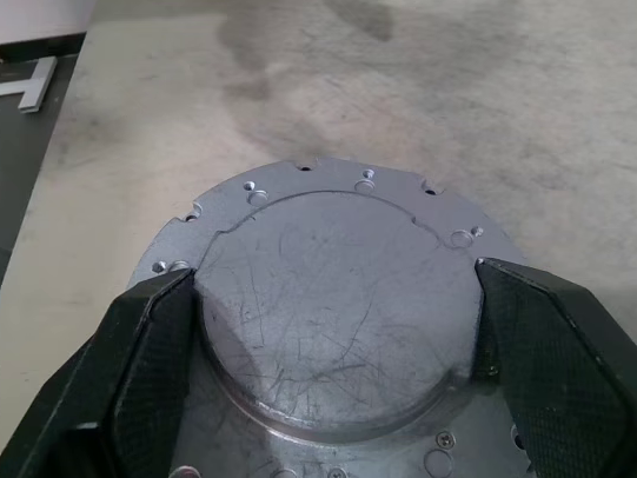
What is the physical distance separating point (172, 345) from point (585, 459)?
6.6 centimetres

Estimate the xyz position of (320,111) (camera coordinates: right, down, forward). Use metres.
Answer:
(0.001, -0.051, 0.185)

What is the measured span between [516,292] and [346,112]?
0.384 ft

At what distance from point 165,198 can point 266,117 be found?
53mm

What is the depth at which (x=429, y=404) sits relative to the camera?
86 millimetres

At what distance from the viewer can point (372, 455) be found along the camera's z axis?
8.3 cm

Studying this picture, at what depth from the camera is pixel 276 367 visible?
0.286 feet

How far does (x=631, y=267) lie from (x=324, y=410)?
0.100 m

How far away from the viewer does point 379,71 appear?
198mm

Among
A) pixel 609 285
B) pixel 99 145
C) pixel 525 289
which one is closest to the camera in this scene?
pixel 525 289

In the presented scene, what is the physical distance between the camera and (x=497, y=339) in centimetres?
9.1

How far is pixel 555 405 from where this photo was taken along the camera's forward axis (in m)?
0.071

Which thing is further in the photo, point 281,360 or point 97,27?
point 97,27

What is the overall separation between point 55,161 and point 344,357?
0.509ft

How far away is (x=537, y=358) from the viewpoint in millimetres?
77

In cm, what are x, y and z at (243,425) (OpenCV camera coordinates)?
(-1.4, 3.5, 8.5)

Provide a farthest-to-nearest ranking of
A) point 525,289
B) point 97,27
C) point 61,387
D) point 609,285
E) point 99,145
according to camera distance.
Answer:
point 97,27 → point 99,145 → point 609,285 → point 525,289 → point 61,387

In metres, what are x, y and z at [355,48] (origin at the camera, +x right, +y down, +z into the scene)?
(0.016, -0.085, 0.209)

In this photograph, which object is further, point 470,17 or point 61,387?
point 470,17

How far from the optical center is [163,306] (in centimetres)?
8.0

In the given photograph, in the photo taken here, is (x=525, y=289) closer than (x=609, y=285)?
Yes

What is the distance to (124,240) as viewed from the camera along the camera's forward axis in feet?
0.507

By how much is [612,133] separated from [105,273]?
177 mm
